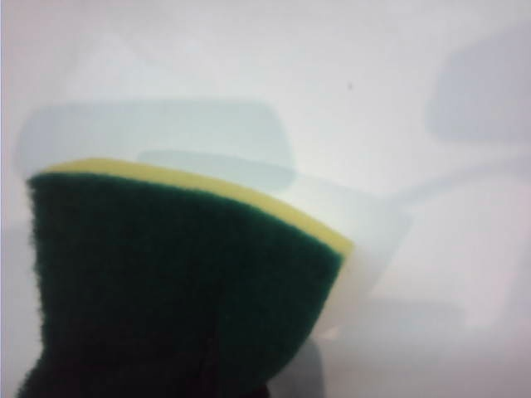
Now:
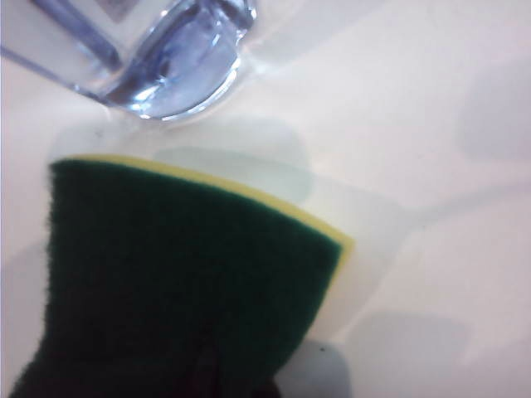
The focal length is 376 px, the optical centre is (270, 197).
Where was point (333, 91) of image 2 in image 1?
out of view
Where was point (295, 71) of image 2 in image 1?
out of view
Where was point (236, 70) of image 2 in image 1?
out of view
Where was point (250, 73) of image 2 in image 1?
out of view
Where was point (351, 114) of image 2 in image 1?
out of view
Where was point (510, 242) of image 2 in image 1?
out of view
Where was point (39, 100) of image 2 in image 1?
out of view
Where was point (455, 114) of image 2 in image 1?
out of view
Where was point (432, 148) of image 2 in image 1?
out of view
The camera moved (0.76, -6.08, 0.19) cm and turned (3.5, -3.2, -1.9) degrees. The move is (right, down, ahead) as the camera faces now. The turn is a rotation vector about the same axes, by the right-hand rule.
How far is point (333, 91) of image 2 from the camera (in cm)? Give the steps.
In image 1: out of view, so can't triangulate
Depth ≈ 10.8 cm
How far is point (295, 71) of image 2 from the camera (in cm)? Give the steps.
In image 1: out of view, so can't triangulate
Depth ≈ 11.1 cm
